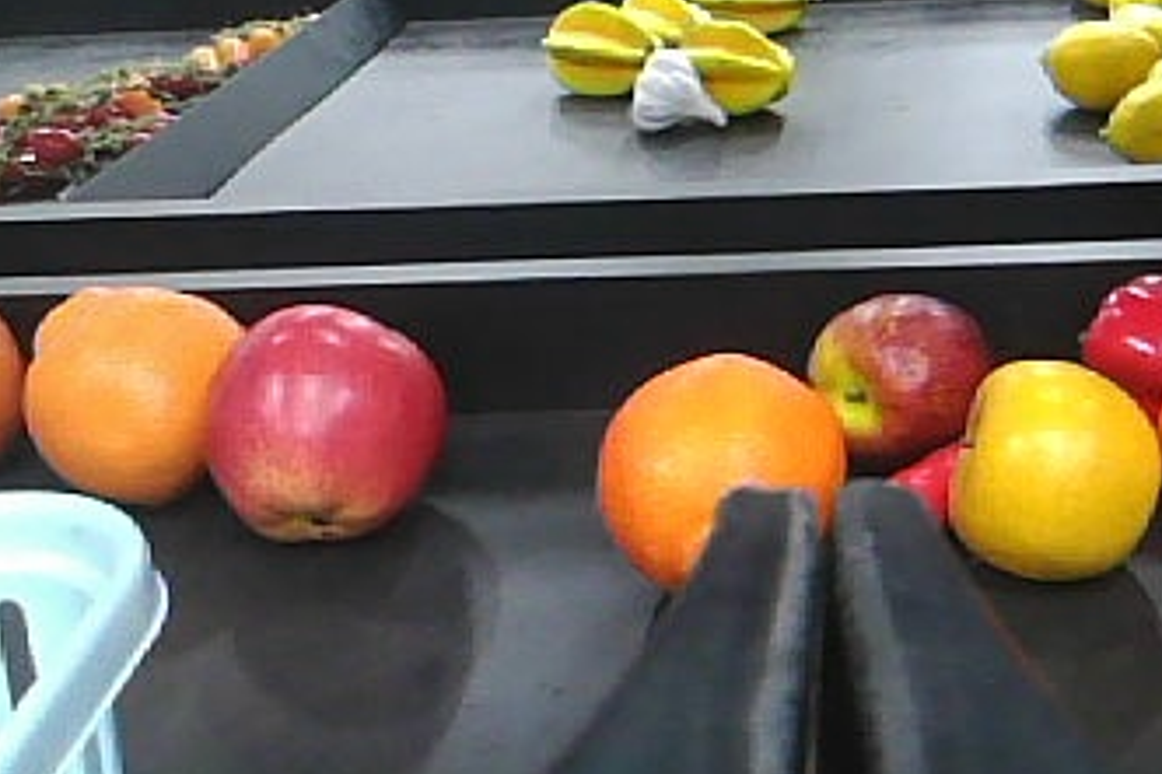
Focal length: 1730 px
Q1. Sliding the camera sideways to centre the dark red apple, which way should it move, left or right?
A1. left

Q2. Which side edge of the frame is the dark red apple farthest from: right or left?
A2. right

